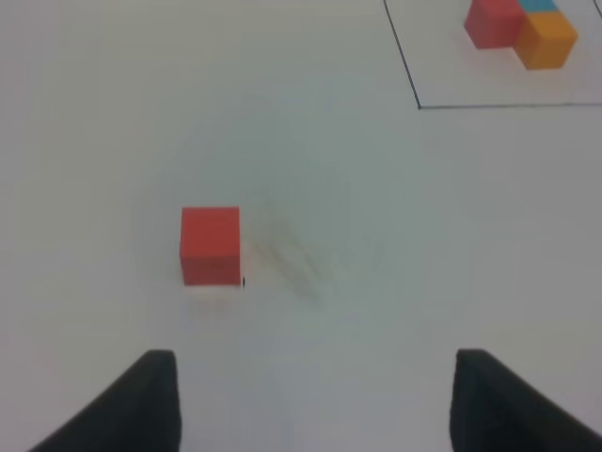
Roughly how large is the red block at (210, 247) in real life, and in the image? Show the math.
Actual size: about 5.5 cm
Edges: (210, 208), (210, 284)
Apparent size = 284 - 208 = 76 px
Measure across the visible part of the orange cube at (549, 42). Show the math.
Actual size: about 5.2 cm
Edges: (520, 31), (570, 51)
Apparent size = sqrt((570 - 520)^2 + (51 - 31)^2) = 54 px
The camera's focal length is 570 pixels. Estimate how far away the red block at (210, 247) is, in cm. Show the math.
Depth = focal length * actual size / apparent size = 570 * 5.5 / 76 = 41.2 cm
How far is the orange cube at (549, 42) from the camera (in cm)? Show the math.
Depth = focal length * actual size / apparent size = 570 * 5.2 / 54 = 54.9 cm
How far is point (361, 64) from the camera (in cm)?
56.7
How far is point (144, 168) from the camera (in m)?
0.47
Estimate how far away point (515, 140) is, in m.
0.52
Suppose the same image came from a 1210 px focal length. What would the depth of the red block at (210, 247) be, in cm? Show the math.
Depth = focal length * actual size / apparent size = 1210 * 5.5 / 76 = 87.6 cm
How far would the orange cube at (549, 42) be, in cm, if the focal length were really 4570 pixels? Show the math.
Depth = focal length * actual size / apparent size = 4570 * 5.2 / 54 = 440.1 cm
